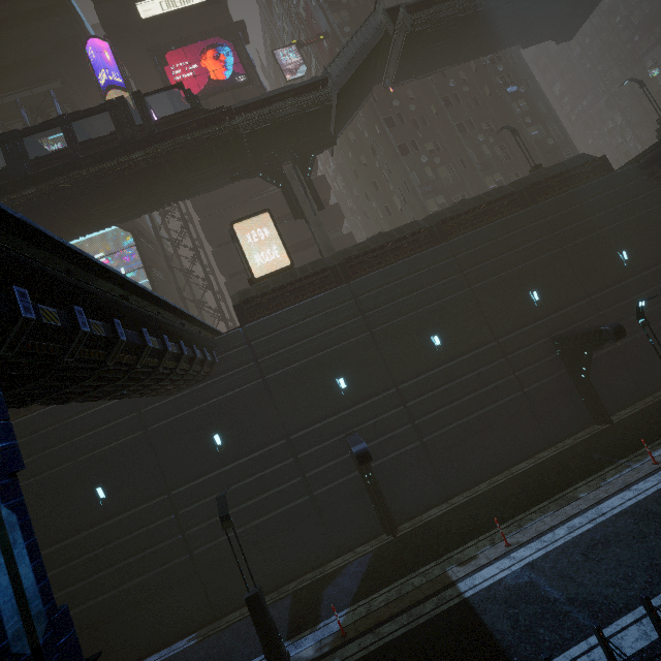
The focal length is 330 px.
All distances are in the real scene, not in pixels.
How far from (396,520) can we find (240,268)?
22.7 meters

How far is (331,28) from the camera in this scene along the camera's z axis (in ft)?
104

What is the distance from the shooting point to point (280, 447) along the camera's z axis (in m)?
16.0

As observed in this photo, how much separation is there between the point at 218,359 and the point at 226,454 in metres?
4.61

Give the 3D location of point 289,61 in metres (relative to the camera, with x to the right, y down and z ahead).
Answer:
(-5.71, -37.68, 46.28)

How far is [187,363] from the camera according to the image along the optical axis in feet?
41.9

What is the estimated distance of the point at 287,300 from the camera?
1783cm

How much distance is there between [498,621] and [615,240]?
20129 millimetres

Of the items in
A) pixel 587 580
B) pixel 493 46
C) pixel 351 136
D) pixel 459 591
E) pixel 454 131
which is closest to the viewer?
pixel 587 580

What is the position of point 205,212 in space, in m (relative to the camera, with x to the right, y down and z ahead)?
(-11.28, -10.63, 29.70)

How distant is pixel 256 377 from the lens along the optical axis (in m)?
16.4

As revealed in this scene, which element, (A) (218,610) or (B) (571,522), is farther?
(A) (218,610)

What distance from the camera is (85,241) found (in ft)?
90.4

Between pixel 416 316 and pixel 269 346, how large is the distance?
7.83m

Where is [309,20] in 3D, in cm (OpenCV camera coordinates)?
(-225, -3296, 3509)

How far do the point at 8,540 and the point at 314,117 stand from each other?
23.7 m

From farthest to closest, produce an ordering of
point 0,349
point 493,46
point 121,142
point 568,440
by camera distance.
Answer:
point 493,46
point 121,142
point 568,440
point 0,349

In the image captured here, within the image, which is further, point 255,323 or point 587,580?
point 255,323

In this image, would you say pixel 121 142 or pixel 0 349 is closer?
pixel 0 349

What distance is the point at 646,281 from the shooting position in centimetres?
1850

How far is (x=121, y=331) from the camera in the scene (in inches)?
311

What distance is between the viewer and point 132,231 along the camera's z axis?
27859 millimetres

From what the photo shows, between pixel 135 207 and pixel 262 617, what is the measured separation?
23.3m
